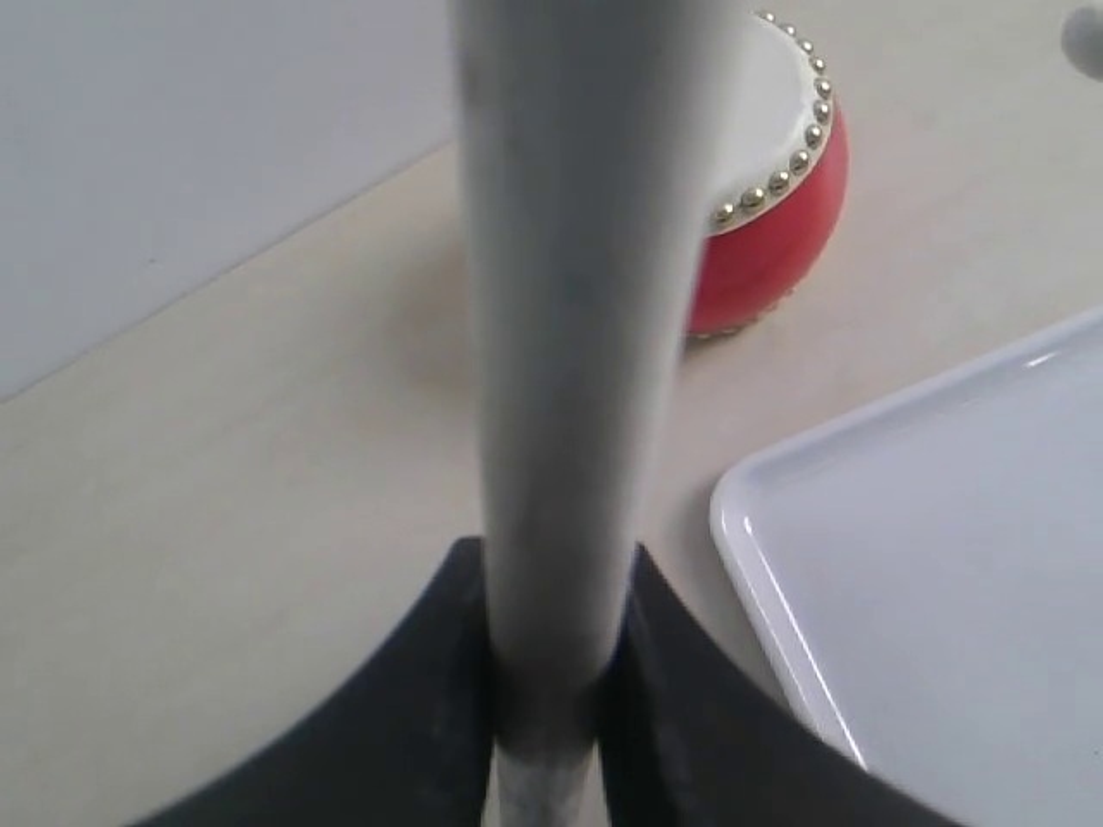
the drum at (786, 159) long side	0.12 m
